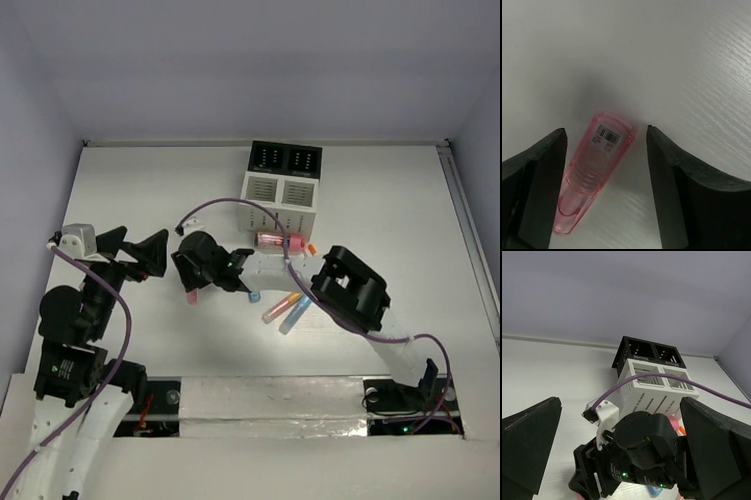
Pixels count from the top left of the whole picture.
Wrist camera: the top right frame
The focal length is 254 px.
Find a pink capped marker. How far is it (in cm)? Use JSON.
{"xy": [595, 170], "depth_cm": 14.4}
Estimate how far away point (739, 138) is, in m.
0.137
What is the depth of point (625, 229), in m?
0.155
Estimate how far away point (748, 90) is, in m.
0.134
